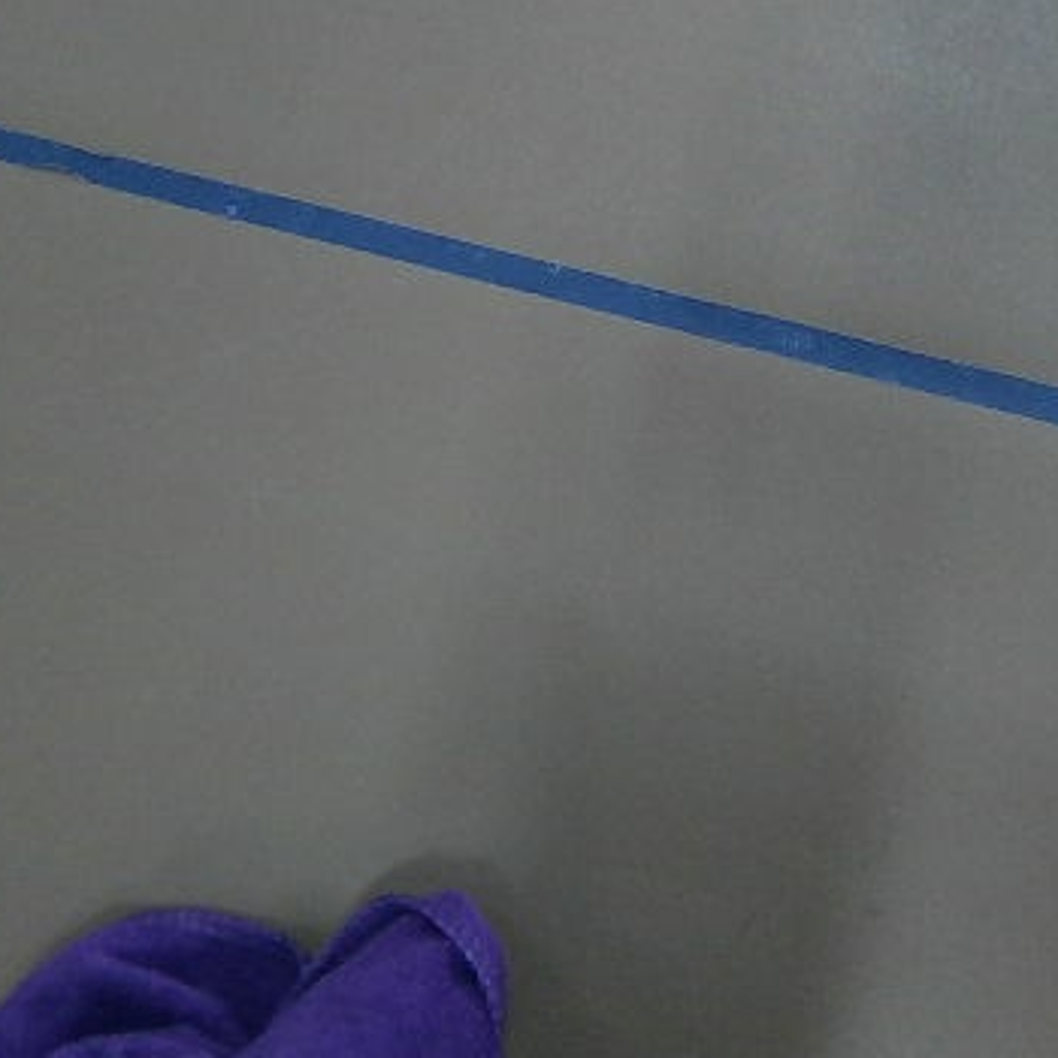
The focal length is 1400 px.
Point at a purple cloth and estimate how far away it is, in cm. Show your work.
Location: (176, 1008)
Edge pixels: (7, 1000), (503, 1000)
Apparent span = 503 − 7 = 496 px
Real span ≈ 13.1 cm
Depth = focal length × real span ÷ apparent span = 1400 × 13.1 ÷ 496 = 37.0 cm
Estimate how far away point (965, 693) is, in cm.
36.7
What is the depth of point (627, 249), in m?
0.396
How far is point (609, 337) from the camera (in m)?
0.392
